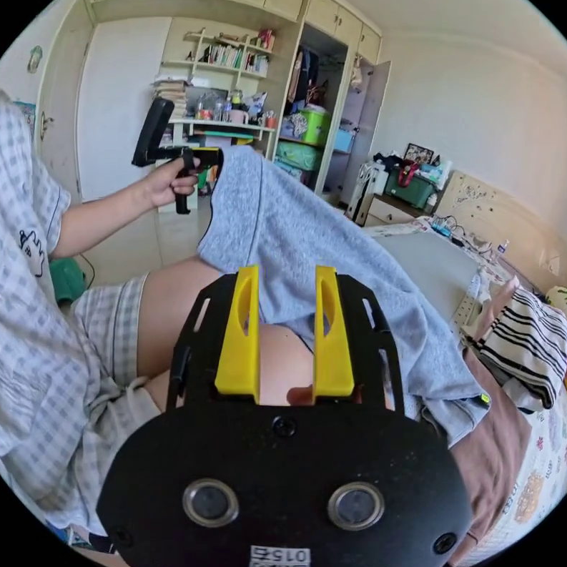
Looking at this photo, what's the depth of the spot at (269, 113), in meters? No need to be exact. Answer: I'd say 2.15m.
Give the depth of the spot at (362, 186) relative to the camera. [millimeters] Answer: About 2579mm from the camera.
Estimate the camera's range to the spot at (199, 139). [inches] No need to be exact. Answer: The spot at (199, 139) sits about 84in away.
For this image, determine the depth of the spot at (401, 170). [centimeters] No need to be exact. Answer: 219cm.
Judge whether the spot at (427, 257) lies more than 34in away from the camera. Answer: yes
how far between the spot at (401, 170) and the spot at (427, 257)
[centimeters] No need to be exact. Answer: The distance is about 188cm.
